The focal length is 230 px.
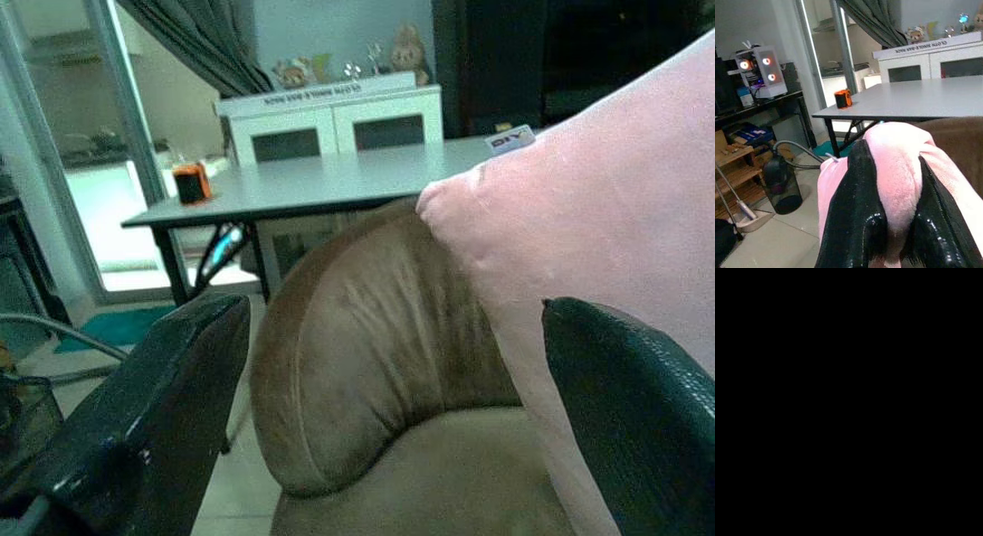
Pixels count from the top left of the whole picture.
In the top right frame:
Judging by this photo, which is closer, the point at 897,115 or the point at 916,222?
the point at 916,222

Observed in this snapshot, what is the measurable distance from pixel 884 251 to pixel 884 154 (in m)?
0.027

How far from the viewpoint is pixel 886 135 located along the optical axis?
3.02 inches

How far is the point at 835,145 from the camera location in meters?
1.182

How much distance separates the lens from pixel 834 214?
5.9 cm

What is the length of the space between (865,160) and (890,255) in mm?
28

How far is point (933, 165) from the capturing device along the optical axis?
0.085 metres

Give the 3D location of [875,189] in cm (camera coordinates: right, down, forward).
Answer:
(0.7, 1.5, 6.2)

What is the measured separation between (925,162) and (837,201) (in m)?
0.031

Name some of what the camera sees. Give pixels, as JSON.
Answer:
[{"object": "grey table", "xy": [937, 98]}]

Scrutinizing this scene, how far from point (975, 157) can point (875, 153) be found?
0.608 meters

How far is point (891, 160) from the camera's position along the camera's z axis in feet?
0.221

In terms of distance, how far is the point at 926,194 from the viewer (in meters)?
0.062

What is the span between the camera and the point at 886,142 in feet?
0.242

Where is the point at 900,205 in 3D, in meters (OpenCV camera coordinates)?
(0.014, 0.019, 0.060)

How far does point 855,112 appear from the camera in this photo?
1.050 metres
